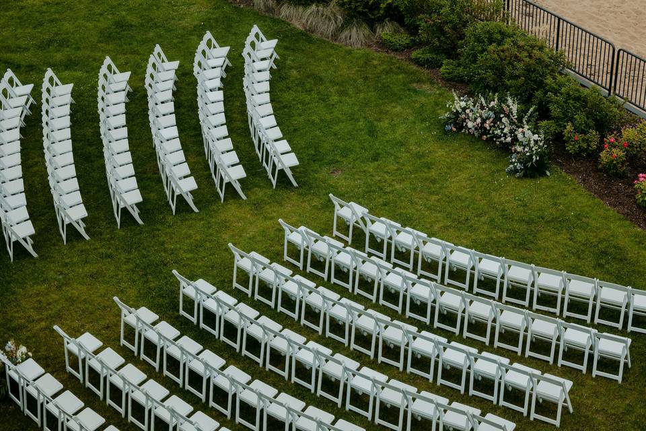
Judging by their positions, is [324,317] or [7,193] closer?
[324,317]

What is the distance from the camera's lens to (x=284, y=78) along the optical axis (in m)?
19.0

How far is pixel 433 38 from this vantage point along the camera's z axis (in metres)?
18.9

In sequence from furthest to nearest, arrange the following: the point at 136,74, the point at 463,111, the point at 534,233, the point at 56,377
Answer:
the point at 136,74, the point at 463,111, the point at 534,233, the point at 56,377

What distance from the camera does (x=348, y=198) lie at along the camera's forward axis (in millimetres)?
14891

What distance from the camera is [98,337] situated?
11.9 meters

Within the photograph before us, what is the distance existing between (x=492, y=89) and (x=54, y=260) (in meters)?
10.2

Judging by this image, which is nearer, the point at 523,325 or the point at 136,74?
the point at 523,325

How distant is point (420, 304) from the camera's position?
1216cm

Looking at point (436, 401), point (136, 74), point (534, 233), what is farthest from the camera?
point (136, 74)

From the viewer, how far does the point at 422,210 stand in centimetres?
1441

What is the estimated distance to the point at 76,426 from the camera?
9797 millimetres

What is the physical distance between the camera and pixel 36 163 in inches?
642

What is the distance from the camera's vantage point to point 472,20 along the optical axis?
18.7 m

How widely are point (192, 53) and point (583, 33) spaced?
33.1 feet

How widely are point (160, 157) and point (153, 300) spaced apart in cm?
347

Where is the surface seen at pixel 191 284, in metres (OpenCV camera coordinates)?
(-2.08, 1.09, 11.88)

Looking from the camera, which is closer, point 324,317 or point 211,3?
point 324,317

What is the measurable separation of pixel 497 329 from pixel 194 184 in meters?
6.44

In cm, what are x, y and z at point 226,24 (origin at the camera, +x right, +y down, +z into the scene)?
(-277, -547, 2158)

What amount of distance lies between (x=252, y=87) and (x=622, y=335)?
961 cm

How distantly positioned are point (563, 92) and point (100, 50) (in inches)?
488

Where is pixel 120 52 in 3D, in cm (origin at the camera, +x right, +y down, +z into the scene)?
(-554, -445, 2062)
